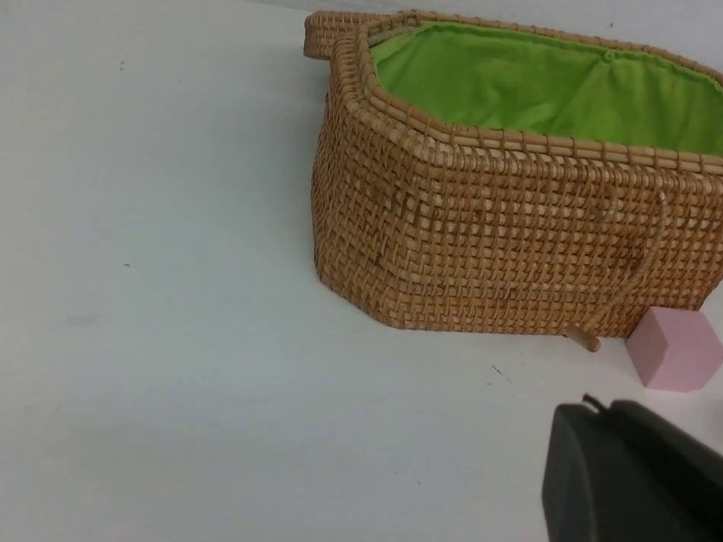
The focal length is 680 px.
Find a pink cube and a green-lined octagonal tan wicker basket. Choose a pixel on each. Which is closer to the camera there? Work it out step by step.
Pink cube: pixel (678, 354), depth ≈ 37.9 cm
Green-lined octagonal tan wicker basket: pixel (554, 170), depth ≈ 33.4 cm
Comparison: 33.4 < 37.9
Closer: green-lined octagonal tan wicker basket
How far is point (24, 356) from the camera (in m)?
0.339
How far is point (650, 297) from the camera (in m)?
0.399
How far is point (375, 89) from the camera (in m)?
0.342
